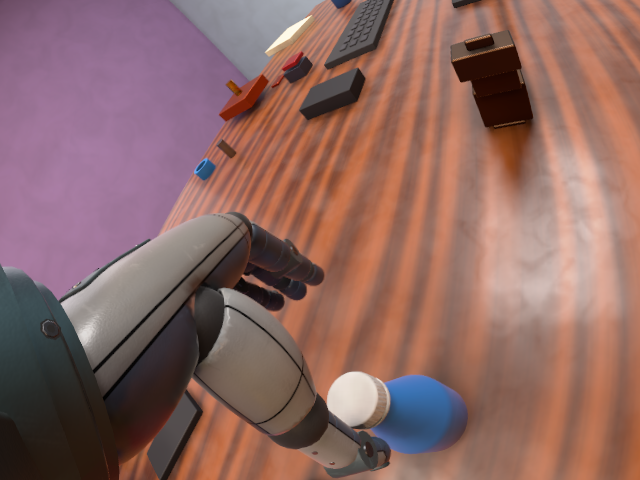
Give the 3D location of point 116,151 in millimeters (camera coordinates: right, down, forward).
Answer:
(-2048, -891, 2768)

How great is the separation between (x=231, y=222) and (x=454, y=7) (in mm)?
737

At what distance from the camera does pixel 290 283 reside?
0.660ft

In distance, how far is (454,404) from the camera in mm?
172

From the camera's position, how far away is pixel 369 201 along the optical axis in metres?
0.386

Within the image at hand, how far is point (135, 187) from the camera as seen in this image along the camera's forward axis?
9.623ft

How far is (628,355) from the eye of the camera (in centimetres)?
14.4

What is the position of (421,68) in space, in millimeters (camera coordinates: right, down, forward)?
(172, -291, 483)

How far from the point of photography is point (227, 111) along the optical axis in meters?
0.890

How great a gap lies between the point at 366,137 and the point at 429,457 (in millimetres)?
412

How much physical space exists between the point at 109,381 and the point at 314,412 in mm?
64

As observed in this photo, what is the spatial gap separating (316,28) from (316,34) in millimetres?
100

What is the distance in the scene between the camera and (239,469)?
0.281 meters

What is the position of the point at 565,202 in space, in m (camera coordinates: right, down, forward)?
(0.218, -0.033, 0.232)

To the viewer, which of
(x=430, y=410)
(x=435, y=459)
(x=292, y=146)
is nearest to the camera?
(x=430, y=410)

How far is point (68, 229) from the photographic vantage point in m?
2.370

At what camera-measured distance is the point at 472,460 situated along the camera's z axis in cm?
17.7

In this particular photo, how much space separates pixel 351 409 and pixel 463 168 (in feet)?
0.939

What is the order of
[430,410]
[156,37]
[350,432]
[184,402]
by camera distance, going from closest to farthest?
[350,432], [430,410], [184,402], [156,37]

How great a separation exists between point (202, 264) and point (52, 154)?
335.2cm

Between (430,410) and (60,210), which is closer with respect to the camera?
(430,410)

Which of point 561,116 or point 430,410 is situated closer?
point 430,410

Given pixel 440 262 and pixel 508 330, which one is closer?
pixel 508 330
